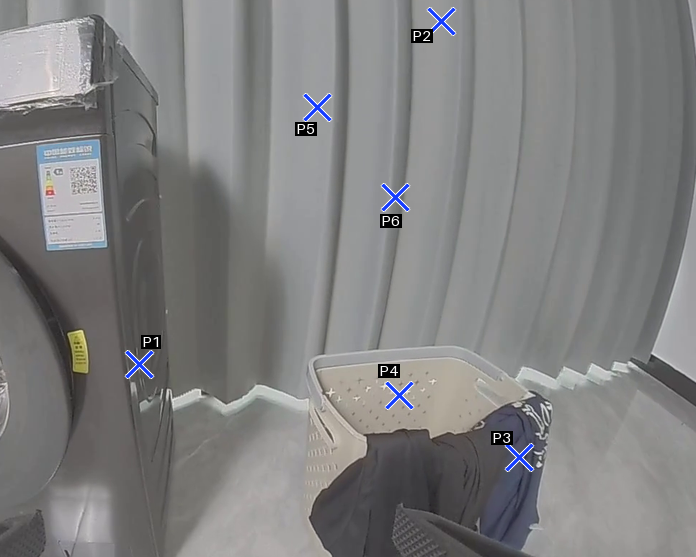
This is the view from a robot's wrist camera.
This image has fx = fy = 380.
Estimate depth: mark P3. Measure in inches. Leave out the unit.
22.4
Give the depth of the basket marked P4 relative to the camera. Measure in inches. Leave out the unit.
31.3
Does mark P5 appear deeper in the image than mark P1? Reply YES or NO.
YES.
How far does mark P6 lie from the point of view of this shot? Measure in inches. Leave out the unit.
40.8
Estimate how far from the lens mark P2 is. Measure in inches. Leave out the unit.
38.6
